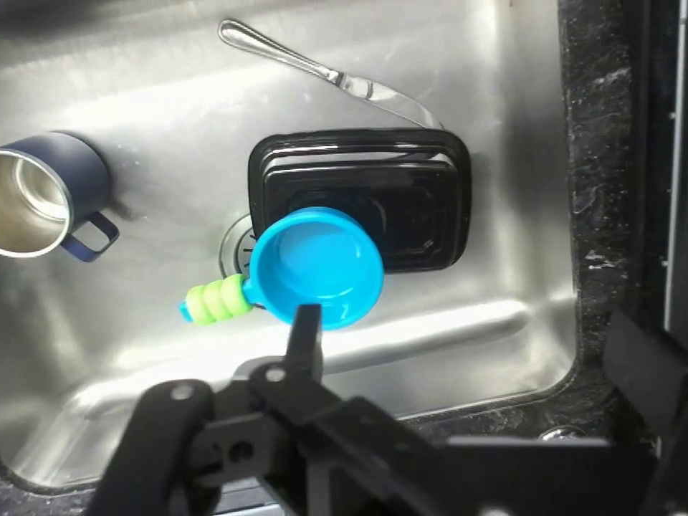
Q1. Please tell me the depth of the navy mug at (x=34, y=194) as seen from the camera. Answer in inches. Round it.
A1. 20in

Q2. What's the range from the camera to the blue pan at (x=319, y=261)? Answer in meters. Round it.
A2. 0.50m

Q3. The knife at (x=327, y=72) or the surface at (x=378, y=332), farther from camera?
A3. the surface at (x=378, y=332)

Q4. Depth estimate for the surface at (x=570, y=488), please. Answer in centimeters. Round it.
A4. 8cm

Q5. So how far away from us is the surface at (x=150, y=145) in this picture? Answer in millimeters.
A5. 516mm

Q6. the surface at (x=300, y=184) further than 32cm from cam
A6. yes

